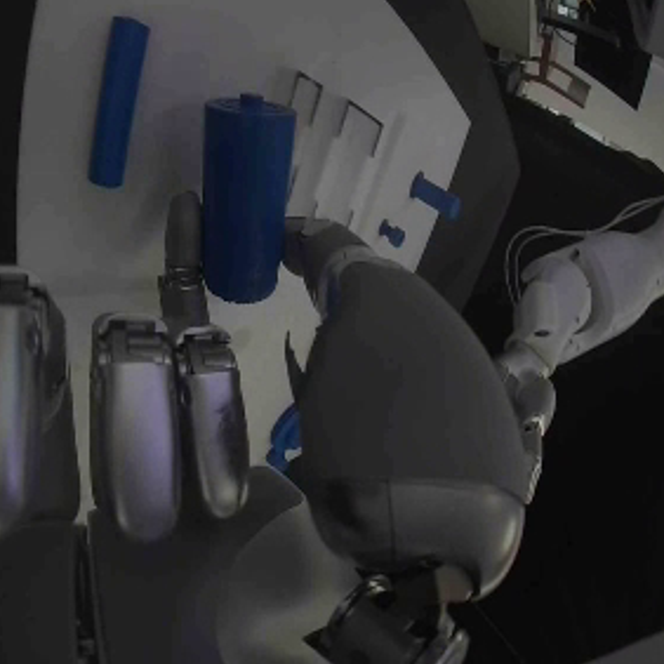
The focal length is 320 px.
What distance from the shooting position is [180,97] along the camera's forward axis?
108mm

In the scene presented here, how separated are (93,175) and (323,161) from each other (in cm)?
12.0

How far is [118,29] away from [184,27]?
0.033 metres

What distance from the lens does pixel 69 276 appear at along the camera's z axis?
0.346 feet

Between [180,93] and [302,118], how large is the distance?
64 mm

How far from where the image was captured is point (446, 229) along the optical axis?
1.313 ft

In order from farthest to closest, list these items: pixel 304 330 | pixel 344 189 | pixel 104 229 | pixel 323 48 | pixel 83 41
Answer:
pixel 304 330 > pixel 344 189 > pixel 323 48 > pixel 104 229 > pixel 83 41

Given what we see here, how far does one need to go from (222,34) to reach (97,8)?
0.056 m

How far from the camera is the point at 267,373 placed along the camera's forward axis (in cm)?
24.9

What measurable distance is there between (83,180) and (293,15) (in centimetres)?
12.1

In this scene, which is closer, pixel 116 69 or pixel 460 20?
pixel 116 69

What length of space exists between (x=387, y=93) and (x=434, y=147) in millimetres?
99

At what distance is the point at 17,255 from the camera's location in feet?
0.273

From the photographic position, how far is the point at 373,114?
0.658 ft

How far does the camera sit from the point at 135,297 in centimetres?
13.5

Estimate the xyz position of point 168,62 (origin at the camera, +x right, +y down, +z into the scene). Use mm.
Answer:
(-63, -89, 97)

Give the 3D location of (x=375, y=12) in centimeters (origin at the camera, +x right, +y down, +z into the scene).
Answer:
(3.8, -15.8, 16.2)

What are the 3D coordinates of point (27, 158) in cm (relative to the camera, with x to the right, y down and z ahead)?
(-11.1, -5.0, 7.2)

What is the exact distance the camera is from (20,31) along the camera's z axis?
0.050 meters

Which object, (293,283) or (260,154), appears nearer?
(260,154)

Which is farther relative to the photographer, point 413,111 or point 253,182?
point 413,111

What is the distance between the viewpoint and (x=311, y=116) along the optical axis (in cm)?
15.0

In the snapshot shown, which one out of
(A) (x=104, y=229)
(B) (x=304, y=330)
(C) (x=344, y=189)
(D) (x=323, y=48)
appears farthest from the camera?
(B) (x=304, y=330)
